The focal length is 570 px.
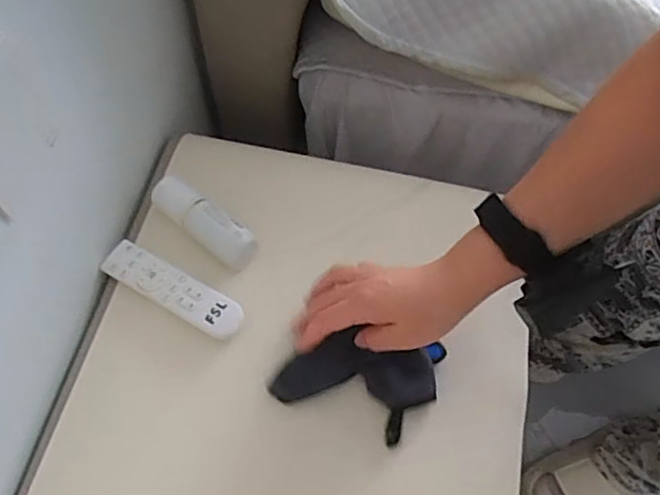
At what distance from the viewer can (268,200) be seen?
25.01 inches

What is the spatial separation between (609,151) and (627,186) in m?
0.03

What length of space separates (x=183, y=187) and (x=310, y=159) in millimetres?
157

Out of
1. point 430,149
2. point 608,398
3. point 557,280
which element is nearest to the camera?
point 557,280

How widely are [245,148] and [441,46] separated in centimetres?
24.1

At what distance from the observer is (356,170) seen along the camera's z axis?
0.65 meters

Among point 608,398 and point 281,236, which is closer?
point 281,236

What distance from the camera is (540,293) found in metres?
0.42

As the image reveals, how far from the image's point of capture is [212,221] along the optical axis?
0.54m

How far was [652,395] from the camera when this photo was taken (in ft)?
4.25

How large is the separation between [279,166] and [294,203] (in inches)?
1.80

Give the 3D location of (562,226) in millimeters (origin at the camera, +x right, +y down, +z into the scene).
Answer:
(164, -15, 404)

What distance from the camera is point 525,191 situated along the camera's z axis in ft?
1.35

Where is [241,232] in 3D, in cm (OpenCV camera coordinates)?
(-8.5, -1.4, 54.0)

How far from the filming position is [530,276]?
0.42 meters

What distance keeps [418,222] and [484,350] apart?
0.566 feet

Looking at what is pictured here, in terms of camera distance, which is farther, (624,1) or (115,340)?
(624,1)

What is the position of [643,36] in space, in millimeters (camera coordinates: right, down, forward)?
(328, -221, 606)

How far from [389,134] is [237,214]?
0.21 meters

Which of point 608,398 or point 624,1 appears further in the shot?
point 608,398

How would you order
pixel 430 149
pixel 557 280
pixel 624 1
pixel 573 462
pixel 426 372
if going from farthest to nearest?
pixel 573 462 → pixel 430 149 → pixel 624 1 → pixel 426 372 → pixel 557 280

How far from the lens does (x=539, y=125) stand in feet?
2.13

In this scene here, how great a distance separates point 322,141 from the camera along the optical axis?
718 millimetres
